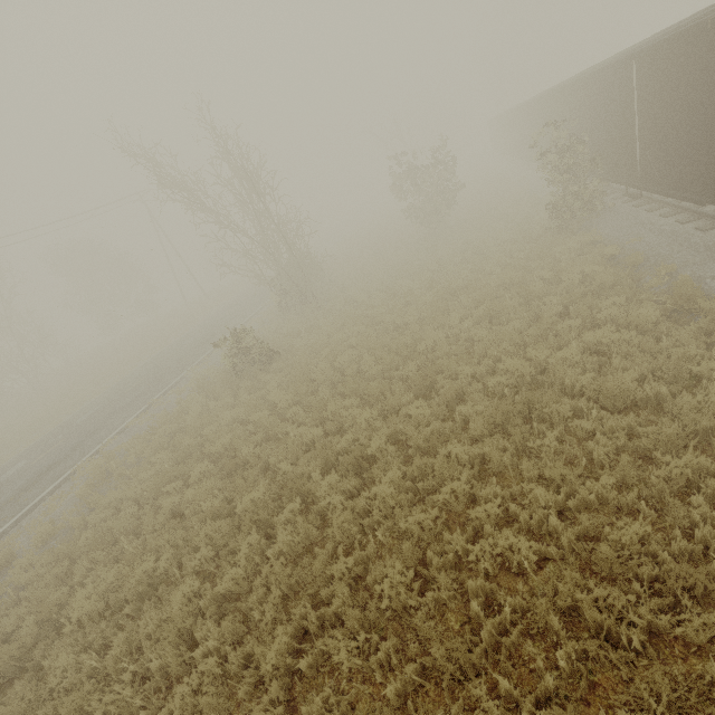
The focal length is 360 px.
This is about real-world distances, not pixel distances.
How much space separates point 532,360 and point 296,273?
14134mm

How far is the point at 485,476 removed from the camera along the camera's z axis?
258 inches

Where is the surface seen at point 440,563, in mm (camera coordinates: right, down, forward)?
(1186, 2937, 5094)

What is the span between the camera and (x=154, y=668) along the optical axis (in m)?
5.54

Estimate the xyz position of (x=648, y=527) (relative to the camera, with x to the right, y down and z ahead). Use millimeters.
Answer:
(3571, 2091, 4387)

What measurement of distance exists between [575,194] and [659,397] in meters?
10.4

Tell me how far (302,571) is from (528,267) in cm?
1210

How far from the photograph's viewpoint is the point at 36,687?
588 cm

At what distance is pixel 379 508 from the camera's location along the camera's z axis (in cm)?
664

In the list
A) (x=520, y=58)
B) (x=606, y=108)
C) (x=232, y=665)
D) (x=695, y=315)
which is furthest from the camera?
(x=520, y=58)

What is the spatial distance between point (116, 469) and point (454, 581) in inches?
460

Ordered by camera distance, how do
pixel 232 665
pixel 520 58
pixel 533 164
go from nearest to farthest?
pixel 232 665
pixel 533 164
pixel 520 58

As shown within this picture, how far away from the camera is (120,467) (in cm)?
1159

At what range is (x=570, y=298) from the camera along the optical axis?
1043 centimetres

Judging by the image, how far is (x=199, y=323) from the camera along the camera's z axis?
29578 millimetres

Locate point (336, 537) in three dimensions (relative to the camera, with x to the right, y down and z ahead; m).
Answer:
(-0.34, 3.01, 5.96)

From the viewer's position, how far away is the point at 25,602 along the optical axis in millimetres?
7574

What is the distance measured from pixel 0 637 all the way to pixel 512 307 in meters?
14.5

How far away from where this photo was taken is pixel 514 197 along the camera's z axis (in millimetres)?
24188

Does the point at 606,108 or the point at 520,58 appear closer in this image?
the point at 606,108

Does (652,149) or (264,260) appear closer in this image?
(652,149)

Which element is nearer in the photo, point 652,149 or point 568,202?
point 652,149
